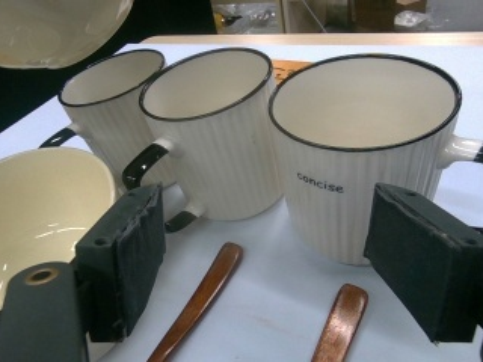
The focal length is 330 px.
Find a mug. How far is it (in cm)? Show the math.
Location: (204, 97)
Edge pixels: (194, 54), (204, 216)
Size in the image = √((204 − 194)² + (216 − 54)²) = 162 px
True size ≈ 11.7 cm
Depth = focal length × true size / size in the image = 330 × 11.7 / 162 = 23.8 cm
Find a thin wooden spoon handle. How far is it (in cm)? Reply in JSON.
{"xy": [349, 305], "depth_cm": 17.8}
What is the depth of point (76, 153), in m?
0.193
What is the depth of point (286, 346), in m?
0.176
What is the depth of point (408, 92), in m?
0.180
